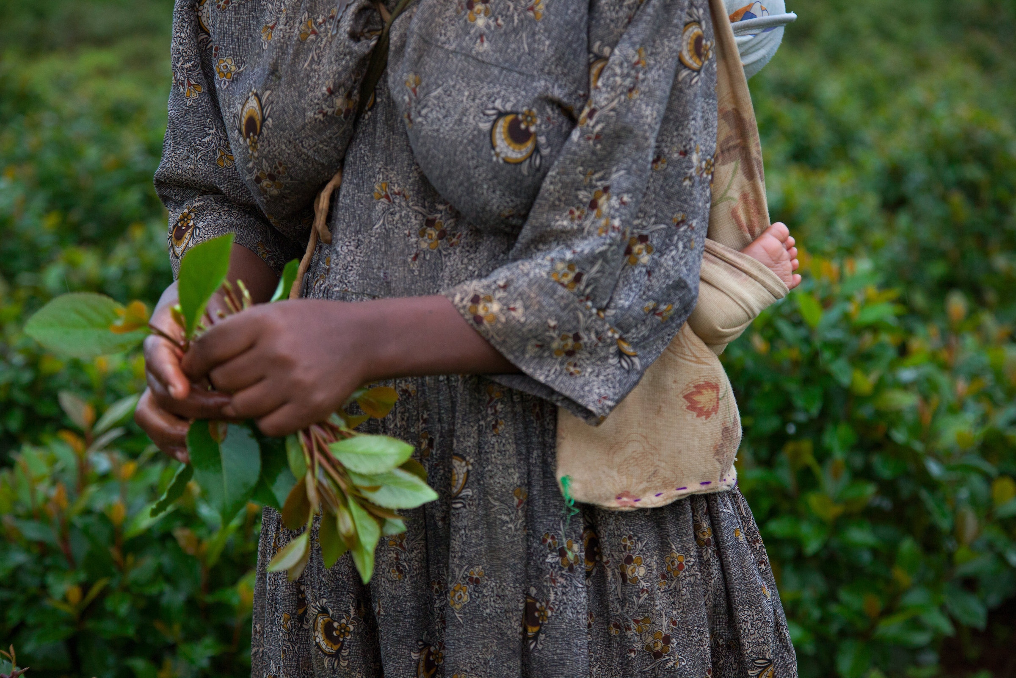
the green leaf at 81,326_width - 4.9 centimetres
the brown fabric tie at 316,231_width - 1.9 centimetres
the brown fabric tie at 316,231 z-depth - 112.1 centimetres
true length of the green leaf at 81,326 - 9.2 centimetres
